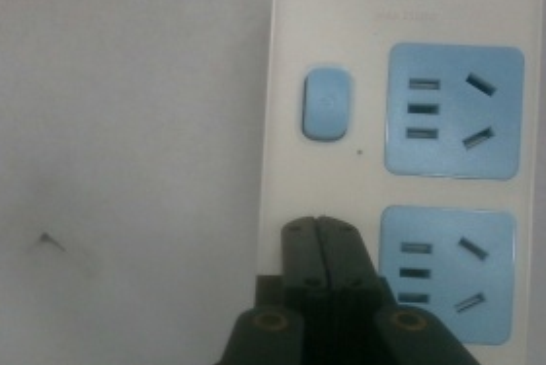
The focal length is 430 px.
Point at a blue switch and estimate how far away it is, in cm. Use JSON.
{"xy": [328, 104], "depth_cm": 10.8}
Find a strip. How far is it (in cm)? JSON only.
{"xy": [295, 164], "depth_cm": 11.0}
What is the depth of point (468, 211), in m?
0.107
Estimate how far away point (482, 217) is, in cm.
10.7
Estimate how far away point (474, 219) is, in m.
0.107
